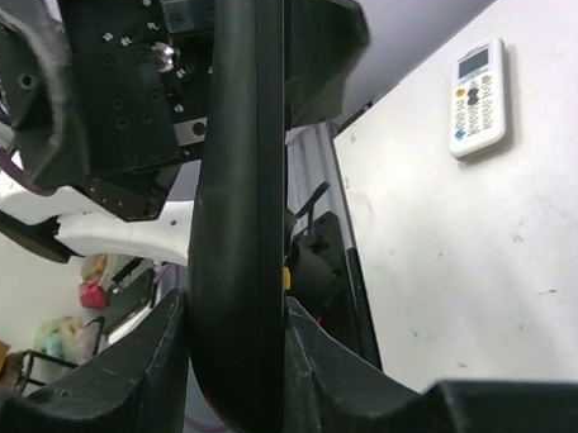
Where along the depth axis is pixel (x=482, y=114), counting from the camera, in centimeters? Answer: It's about 45.0 centimetres away.
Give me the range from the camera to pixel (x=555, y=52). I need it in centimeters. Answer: Roughly 45.8 centimetres from the viewpoint.
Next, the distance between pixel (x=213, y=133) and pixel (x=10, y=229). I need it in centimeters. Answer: Around 45.4 centimetres, point to point.
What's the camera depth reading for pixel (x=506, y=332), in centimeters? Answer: It's about 35.6 centimetres away.
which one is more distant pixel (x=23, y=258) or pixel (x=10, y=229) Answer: It's pixel (x=23, y=258).
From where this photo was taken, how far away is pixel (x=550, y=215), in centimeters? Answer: That's 37.9 centimetres.
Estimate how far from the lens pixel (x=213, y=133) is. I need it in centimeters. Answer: 12.0 centimetres from the camera.
